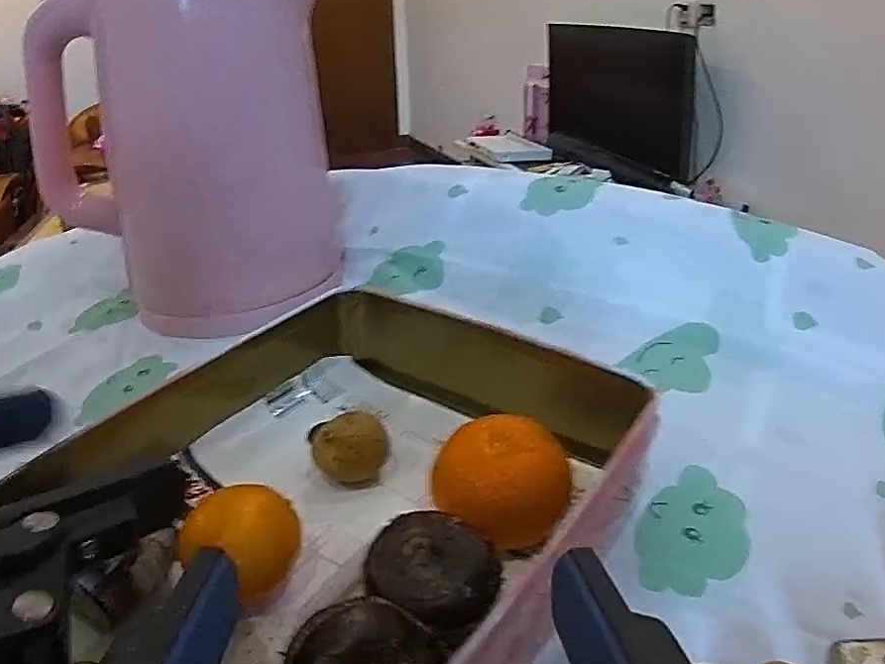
Suppose the small brownish fruit at [349, 449] gets towed away from the pink kettle. Which side of the small brownish fruit at [349, 449] is at the front, right or left? right
After setting the jaws for the pink kettle and then reaching for the small brownish fruit at [349, 449], is the jaw gap too narrow or too wide? too wide
Splitting the picture with one vertical line so the small brownish fruit at [349, 449] and the pink kettle land on different sides, which side gets the small brownish fruit at [349, 449]: right or left? right
If each had a box made to fit it snugly and you swapped their boxes, which would not fit in its new box, the small brownish fruit at [349, 449] or the pink kettle? the pink kettle
